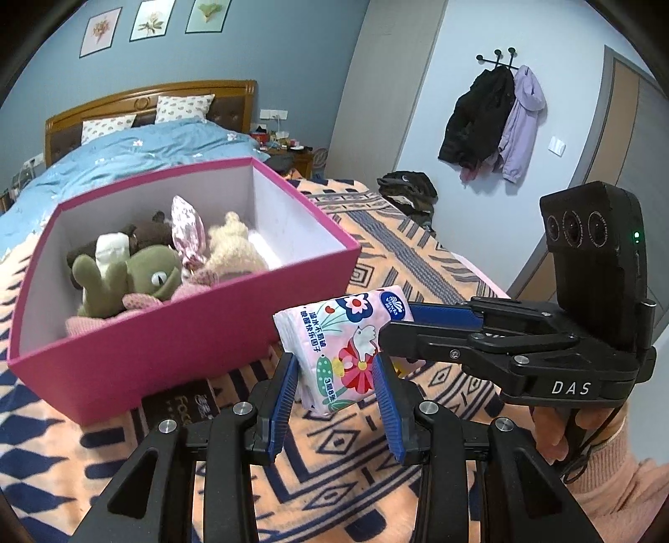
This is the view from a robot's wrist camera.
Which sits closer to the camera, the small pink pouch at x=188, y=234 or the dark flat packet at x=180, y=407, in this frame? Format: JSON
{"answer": "dark flat packet"}
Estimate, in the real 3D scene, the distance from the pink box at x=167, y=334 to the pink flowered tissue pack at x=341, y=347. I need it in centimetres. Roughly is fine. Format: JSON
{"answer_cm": 11}
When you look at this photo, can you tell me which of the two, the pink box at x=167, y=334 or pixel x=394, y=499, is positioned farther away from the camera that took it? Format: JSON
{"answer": "pixel x=394, y=499"}
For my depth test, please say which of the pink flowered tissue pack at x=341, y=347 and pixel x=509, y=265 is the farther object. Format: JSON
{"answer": "pixel x=509, y=265"}
